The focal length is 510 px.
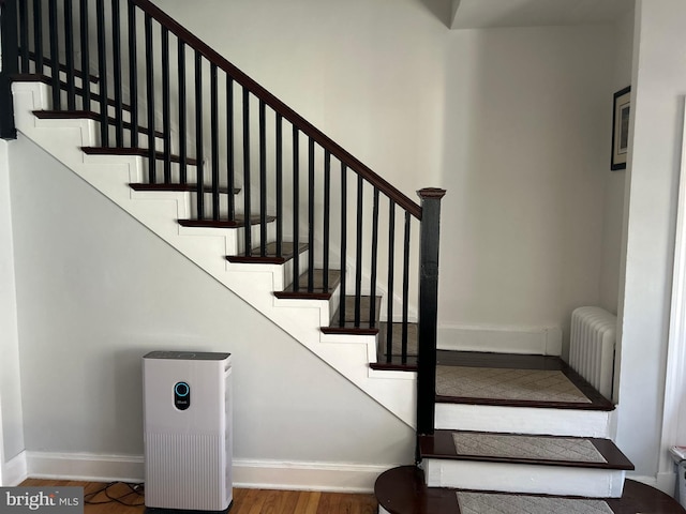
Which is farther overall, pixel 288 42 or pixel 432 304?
pixel 288 42

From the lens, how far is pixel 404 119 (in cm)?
344

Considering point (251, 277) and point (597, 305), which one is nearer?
point (251, 277)

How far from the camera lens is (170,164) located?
2.90 m

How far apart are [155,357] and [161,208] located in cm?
74

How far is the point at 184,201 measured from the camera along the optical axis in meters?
2.56

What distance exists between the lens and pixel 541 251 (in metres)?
3.43

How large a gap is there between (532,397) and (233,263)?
169 centimetres

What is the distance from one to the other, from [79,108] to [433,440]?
2.91 meters

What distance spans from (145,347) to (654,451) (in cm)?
266

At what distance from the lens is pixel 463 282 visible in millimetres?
3514

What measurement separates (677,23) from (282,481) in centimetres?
300

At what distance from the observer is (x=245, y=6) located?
11.2ft

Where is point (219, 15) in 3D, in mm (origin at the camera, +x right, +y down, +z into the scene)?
(-842, -1644, 3445)

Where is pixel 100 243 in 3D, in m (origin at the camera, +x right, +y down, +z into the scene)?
(-1.25, -0.07, 2.61)

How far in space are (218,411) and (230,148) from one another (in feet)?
4.19

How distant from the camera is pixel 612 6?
2982 millimetres

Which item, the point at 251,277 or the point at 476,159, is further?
the point at 476,159

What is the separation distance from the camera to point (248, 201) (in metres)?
2.47

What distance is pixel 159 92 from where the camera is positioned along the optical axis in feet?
11.5

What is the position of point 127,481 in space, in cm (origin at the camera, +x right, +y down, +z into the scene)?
(-114, 119, 268)
